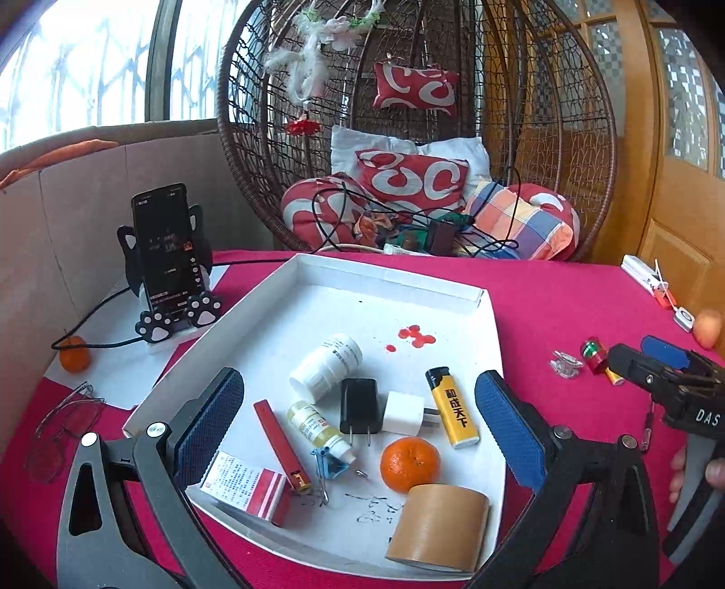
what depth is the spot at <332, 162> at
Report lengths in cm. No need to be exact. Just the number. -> 84
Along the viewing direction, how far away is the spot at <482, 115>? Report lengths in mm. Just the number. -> 858
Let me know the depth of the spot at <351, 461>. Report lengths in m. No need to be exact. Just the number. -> 0.17
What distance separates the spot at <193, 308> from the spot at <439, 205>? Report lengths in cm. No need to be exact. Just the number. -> 75
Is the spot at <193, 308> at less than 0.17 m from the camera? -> no
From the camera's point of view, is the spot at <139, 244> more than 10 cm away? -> yes
